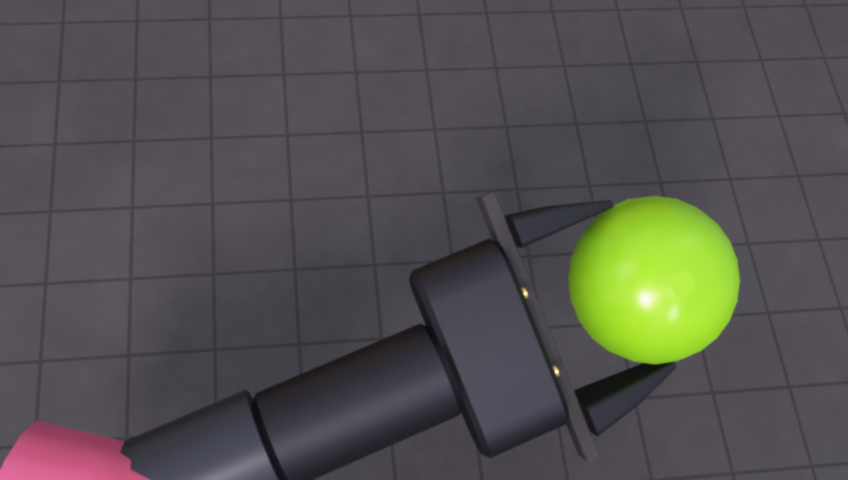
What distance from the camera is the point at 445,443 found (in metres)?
0.521

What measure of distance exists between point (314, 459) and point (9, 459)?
11.1cm

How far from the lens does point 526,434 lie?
1.317 feet

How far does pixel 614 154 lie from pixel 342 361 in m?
0.282

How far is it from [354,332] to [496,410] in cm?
16.3

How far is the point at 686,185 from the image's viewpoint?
60.9cm

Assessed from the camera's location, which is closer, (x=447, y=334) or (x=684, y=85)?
(x=447, y=334)

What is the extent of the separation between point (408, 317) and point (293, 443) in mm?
180

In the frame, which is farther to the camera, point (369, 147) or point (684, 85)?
point (684, 85)

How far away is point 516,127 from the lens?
2.023ft

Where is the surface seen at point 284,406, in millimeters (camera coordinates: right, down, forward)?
(-53, 64, 385)

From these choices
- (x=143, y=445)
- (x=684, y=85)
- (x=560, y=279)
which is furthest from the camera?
(x=684, y=85)

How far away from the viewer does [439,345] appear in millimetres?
394

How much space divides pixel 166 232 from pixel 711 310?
1.015ft

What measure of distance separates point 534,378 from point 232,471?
0.122m

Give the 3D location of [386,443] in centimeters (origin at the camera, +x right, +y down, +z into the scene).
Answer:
(-1.5, 8.0, 39.4)

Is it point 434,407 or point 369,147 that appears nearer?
point 434,407

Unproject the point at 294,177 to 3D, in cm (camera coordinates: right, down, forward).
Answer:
(-7.5, -3.6, 58.5)

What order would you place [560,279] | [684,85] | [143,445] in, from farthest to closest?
[684,85] > [560,279] > [143,445]

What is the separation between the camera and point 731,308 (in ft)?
1.307

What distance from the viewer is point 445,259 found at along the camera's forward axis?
1.323ft

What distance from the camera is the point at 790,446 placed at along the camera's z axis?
53.8 centimetres

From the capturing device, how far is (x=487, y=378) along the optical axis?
39.6cm
